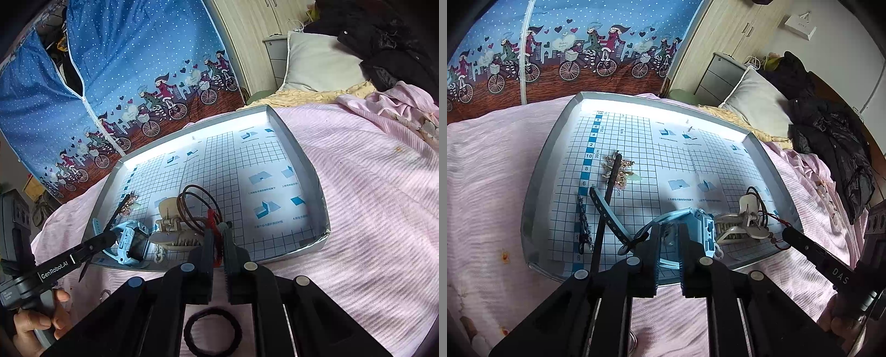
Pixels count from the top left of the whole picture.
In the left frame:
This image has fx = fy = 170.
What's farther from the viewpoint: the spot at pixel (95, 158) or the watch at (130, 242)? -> spot at pixel (95, 158)
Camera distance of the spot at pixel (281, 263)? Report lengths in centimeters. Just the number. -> 13
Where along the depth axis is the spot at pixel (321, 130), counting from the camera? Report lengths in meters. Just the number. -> 0.21
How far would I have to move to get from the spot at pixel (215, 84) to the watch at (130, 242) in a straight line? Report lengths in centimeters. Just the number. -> 90
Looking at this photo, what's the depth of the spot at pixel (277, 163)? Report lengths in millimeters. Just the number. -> 210
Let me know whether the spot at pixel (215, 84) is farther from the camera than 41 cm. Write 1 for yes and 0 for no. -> 1
